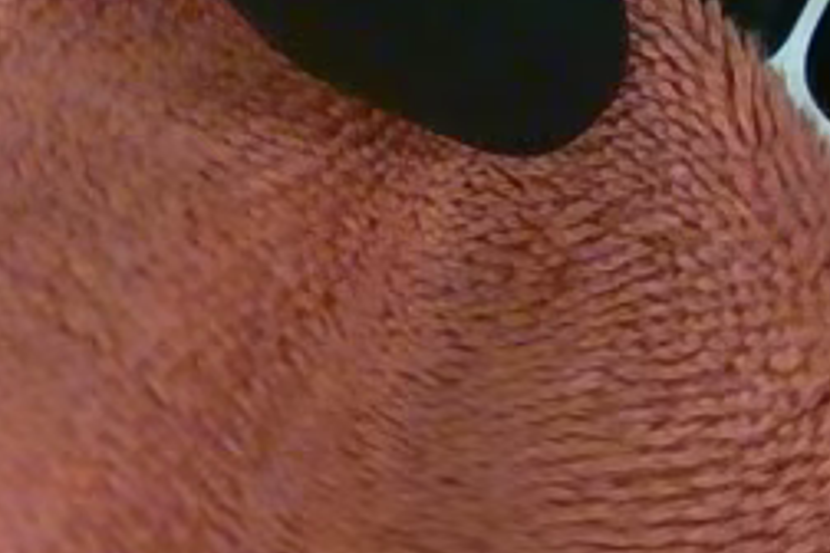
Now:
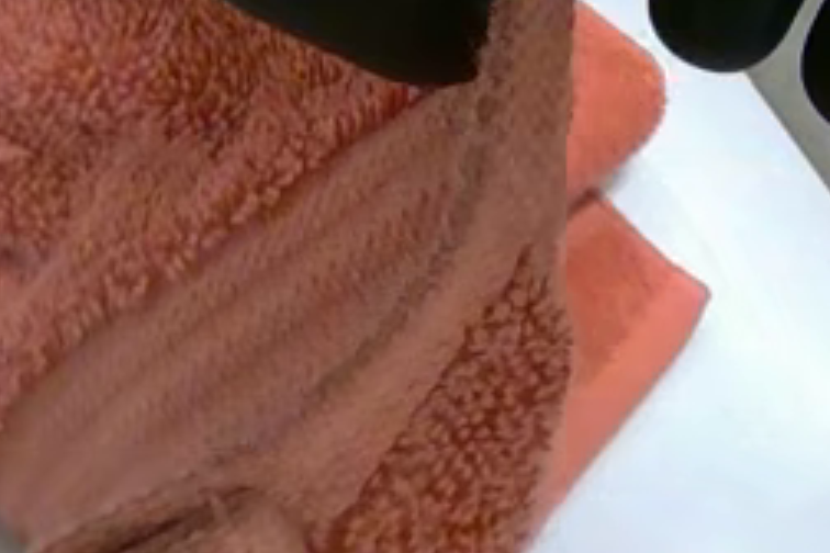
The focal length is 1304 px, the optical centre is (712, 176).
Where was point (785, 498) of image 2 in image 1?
out of view
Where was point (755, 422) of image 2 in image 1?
out of view
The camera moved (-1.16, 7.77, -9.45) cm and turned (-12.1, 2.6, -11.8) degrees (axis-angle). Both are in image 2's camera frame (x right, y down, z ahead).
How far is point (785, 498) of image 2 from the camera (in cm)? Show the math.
Same point in image 1: out of view, so can't triangulate
Depth ≈ 39.6 cm
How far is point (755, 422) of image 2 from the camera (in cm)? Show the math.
Same point in image 1: out of view, so can't triangulate
Depth ≈ 41.5 cm
